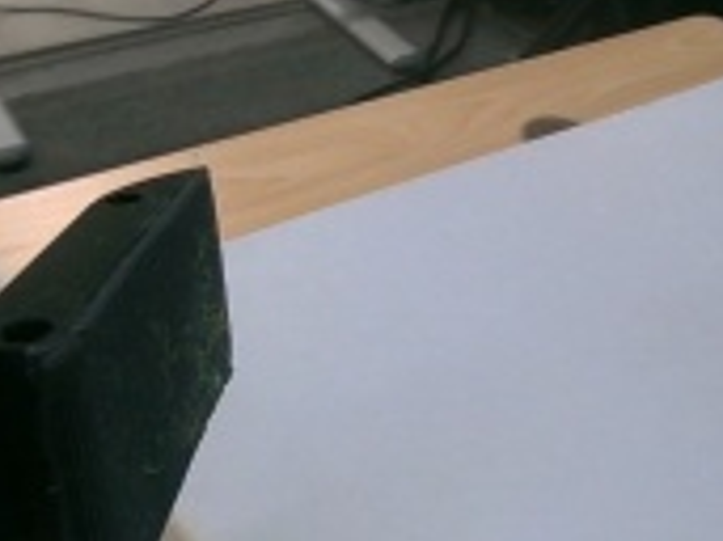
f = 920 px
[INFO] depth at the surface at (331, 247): 44.1 cm
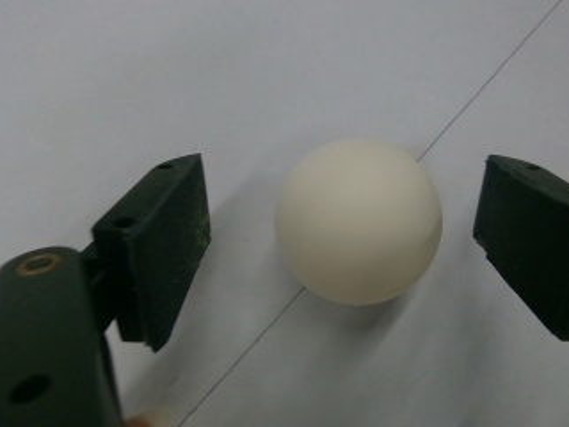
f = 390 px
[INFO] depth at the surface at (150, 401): 9.8 cm
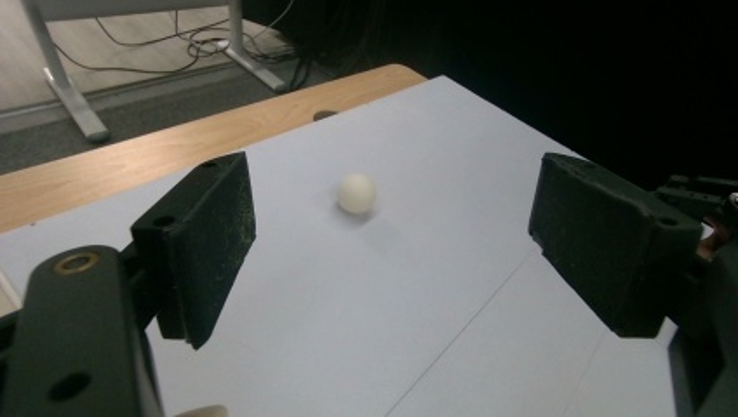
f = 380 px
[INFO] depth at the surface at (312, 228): 36.2 cm
